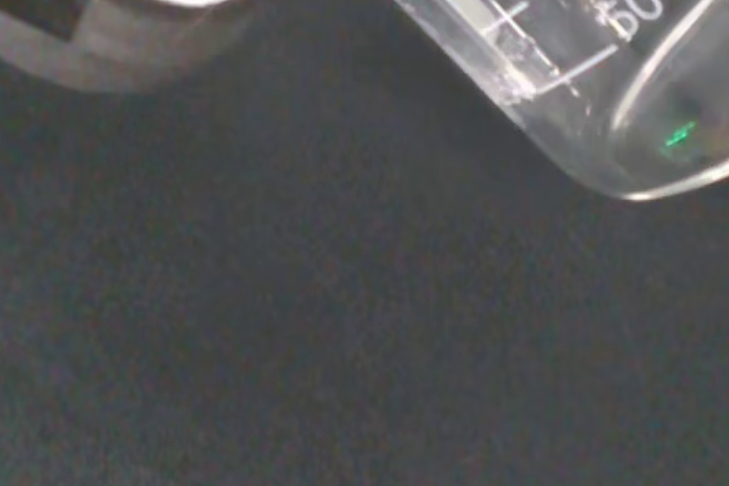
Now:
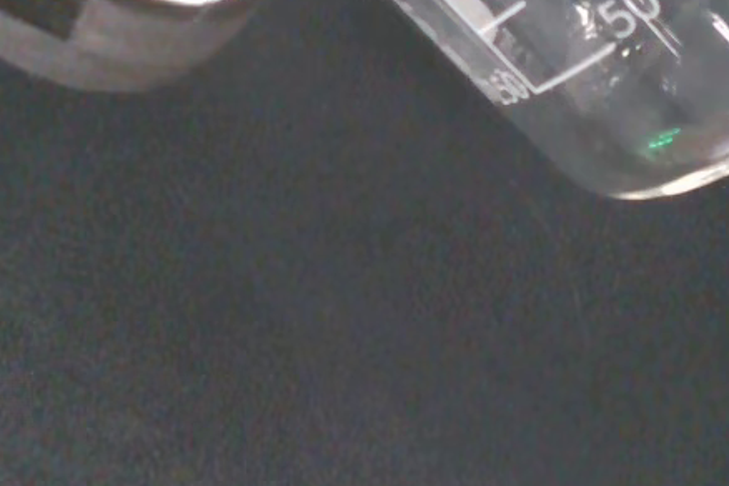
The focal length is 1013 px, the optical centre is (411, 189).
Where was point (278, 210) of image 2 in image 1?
[294, 241]
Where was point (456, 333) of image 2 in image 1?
[494, 370]
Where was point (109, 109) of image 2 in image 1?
[111, 139]
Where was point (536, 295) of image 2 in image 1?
[580, 326]
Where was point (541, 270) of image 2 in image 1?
[584, 299]
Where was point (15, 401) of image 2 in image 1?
[20, 452]
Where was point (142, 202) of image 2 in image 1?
[149, 236]
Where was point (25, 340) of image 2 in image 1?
[29, 385]
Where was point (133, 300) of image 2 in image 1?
[143, 340]
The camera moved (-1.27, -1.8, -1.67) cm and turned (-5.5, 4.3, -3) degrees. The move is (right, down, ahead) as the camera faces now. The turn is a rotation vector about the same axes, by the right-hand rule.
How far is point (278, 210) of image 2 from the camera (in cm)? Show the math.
In image 1: (294, 241)
Lens distortion: small
With the camera's turn undone = (294, 241) rotated by (5.5, -4.3, 3) degrees = (216, 135)
Shift in y = 135 − 210 = -75 px
Pixels from centre = 135 − 189 = -54 px
Depth = (focal length × move down − pixels from centre × move ahead) ÷ shift = (1013 × (-1.8) − (-54) × (-1.67)) ÷ (-75) = (-1823.4 − 90.18) ÷ (-75) = -1913.58 ÷ (-75) = 25.5 cm
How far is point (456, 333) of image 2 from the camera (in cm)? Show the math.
In image 1: (494, 370)
Lens distortion: small
With the camera's turn undone = (494, 370) rotated by (5.5, -4.3, 3) degrees = (410, 273)
Shift in y = 273 − 333 = -60 px
Pixels from centre = 273 − 189 = 84 px
Depth = (focal length × move down − pixels from centre × move ahead) ÷ shift = (1013 × (-1.8) − 84 × (-1.67)) ÷ (-60) = (-1823.4 − (-140.28)) ÷ (-60) = -1683.12 ÷ (-60) = 28.1 cm
